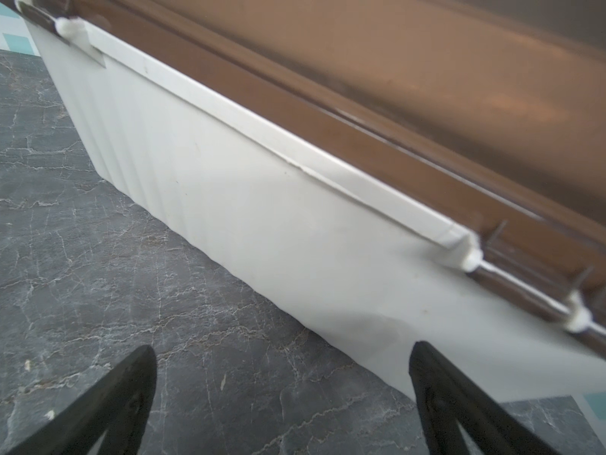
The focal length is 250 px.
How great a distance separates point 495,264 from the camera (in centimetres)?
7.2

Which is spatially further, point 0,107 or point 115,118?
point 0,107

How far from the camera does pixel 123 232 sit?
191 millimetres

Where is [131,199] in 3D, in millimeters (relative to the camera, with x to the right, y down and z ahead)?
(-153, -23, 213)

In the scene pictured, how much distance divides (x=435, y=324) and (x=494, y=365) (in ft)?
0.084

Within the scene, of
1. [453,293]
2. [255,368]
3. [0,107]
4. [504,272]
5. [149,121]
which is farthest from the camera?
[0,107]

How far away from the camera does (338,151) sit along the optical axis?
0.080 m

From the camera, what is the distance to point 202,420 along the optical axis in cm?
14.0

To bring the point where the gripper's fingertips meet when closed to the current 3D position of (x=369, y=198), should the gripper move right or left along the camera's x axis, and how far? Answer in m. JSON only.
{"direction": "right", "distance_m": 0.029}

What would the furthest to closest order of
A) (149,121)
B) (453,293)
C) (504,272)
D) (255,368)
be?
1. (255,368)
2. (149,121)
3. (453,293)
4. (504,272)

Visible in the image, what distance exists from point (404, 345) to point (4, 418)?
7.96 inches

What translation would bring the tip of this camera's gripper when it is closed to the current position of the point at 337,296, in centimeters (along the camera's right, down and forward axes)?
(2.5, -1.5, 3.7)

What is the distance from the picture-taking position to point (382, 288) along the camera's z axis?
11.2 centimetres

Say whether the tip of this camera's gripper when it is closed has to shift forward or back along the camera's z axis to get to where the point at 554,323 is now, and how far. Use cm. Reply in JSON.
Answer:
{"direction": "back", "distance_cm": 2.5}

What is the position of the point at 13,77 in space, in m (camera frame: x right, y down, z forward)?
(-0.343, -0.165, 0.264)

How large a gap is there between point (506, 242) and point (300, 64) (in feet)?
0.264

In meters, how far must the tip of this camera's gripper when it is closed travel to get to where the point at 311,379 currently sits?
0.086

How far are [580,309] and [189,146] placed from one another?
14.1cm

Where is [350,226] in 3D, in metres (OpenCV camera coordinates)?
(0.017, -0.001, 0.098)

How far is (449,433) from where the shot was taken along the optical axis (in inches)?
3.21

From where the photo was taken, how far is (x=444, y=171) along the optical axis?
7.3 centimetres

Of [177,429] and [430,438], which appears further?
[177,429]

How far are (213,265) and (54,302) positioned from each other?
0.101 metres

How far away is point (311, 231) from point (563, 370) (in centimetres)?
9.4

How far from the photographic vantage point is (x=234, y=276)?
196 mm

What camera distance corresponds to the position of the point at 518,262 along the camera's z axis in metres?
0.072
